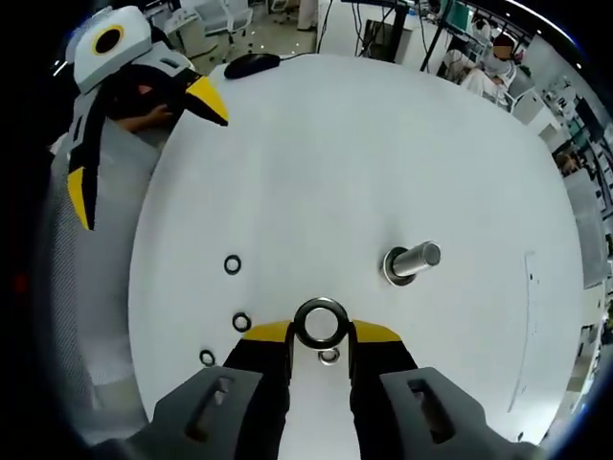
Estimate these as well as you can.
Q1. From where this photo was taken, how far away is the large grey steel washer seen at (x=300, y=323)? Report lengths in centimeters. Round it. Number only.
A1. 12

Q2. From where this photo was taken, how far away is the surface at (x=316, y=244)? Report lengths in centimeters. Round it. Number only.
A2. 19

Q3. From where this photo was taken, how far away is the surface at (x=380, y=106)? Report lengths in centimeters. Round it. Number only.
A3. 25

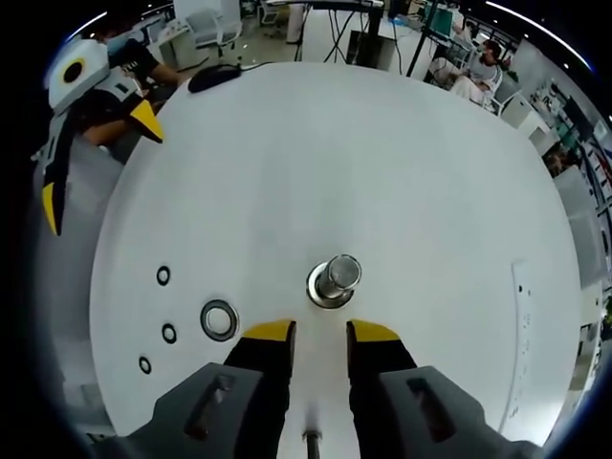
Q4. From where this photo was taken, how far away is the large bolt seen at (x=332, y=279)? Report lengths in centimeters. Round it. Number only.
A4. 9

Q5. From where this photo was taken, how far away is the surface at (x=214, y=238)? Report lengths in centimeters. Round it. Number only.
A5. 17

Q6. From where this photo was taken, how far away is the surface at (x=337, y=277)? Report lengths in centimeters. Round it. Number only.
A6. 9

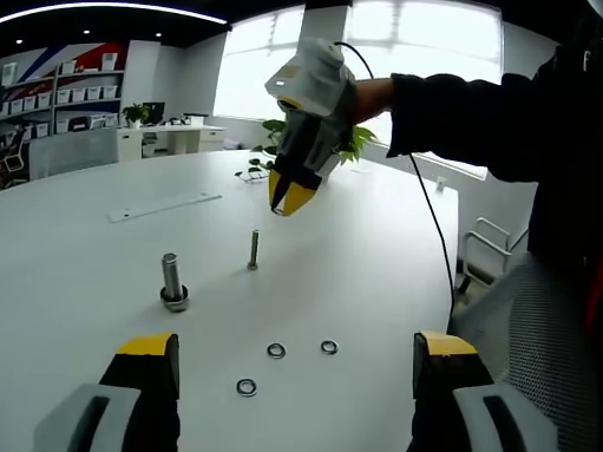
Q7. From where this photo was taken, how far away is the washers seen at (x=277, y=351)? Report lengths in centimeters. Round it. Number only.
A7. 23

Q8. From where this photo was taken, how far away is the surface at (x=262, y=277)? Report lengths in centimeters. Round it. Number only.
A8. 34

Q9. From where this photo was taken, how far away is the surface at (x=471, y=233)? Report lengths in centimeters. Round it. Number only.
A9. 109

